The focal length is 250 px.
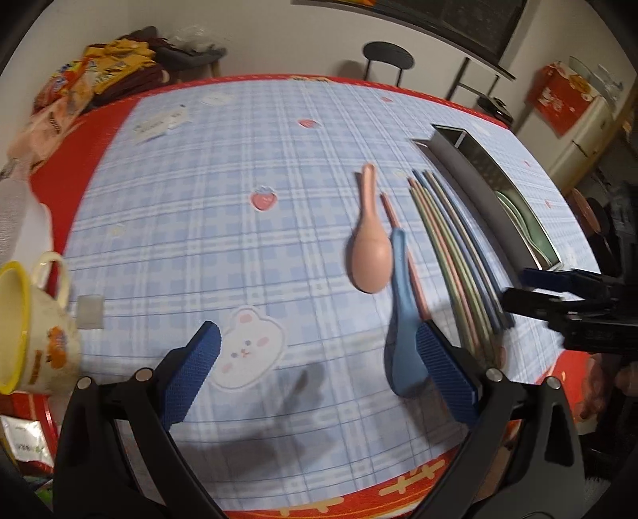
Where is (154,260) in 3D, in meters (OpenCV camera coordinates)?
(-0.144, 0.004, 0.181)

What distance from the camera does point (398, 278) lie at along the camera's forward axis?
0.209 metres

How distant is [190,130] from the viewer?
0.275 m

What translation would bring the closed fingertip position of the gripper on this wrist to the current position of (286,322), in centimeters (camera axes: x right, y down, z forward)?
(-2.4, 1.5, 4.8)

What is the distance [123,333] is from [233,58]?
3.911 feet

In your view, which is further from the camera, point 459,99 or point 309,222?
point 459,99

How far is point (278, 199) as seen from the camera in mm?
234

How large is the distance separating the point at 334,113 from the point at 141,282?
35.1cm

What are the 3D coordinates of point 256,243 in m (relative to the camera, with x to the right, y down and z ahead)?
(-0.053, -0.011, 0.207)

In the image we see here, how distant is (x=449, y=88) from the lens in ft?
3.744

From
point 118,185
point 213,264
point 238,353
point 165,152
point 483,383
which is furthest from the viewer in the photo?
point 165,152

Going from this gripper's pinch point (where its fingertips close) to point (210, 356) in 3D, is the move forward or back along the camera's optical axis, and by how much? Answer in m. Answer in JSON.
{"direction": "back", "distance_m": 0.034}

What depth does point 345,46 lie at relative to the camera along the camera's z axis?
87.3 centimetres

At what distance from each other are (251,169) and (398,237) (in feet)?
0.560

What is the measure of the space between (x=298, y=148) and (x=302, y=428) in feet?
0.943

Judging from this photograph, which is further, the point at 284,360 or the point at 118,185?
the point at 118,185

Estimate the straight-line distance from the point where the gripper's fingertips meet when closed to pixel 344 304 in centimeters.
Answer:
6.5

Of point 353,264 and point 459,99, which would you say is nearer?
point 353,264

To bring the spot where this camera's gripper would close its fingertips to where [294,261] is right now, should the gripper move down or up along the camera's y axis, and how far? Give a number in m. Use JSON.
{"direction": "up", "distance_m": 0.031}

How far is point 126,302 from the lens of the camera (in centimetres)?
15.8

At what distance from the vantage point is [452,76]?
1.057 meters

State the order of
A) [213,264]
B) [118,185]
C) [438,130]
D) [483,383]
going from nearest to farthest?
[483,383] → [213,264] → [118,185] → [438,130]

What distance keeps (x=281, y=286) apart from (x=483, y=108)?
1555mm

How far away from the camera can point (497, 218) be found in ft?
0.842

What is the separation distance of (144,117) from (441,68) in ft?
5.040

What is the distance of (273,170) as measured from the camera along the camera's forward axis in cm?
25.4

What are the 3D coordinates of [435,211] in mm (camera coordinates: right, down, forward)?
(136, -52, 263)
